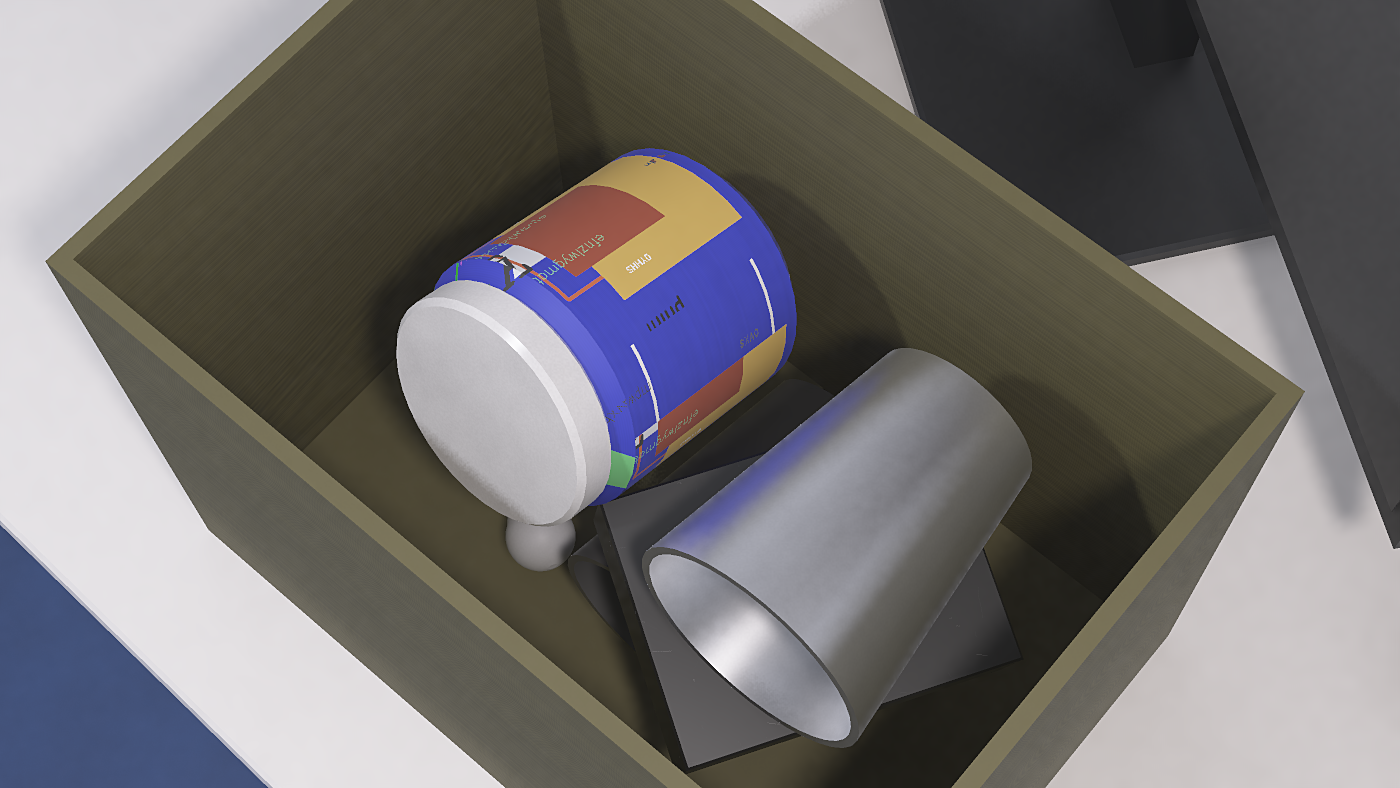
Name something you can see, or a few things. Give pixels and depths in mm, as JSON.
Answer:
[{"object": "jar", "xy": [597, 336], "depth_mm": 667}]

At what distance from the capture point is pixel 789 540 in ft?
2.096

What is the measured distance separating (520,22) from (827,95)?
0.148 metres

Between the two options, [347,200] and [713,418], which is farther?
[347,200]

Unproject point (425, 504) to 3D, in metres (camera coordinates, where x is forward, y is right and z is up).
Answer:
(0.852, -0.104, -0.042)

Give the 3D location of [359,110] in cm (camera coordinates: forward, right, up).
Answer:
(73.3, -11.1, 9.2)

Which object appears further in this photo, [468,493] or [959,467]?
[468,493]

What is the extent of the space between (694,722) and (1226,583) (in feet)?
0.795

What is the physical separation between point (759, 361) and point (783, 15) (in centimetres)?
27.0

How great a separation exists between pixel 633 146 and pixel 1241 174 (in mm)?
251

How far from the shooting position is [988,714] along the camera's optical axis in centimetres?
81.6

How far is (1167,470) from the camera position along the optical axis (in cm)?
71.3

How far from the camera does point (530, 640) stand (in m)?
0.830

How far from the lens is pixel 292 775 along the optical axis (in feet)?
2.669

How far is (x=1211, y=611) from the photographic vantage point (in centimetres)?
83.3

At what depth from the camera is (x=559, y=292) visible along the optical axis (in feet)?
2.196

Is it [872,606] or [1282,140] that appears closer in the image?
[872,606]

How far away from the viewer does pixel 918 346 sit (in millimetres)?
777
